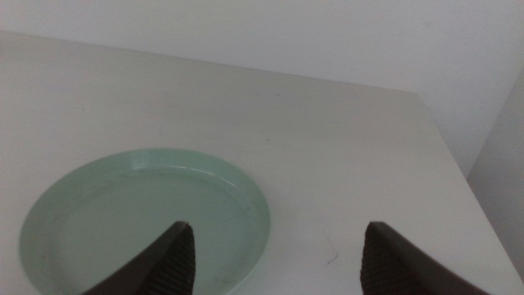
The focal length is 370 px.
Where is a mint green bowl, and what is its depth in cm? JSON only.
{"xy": [140, 217], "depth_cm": 31.8}
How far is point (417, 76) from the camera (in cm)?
61.7
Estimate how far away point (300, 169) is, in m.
0.409
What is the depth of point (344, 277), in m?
0.294
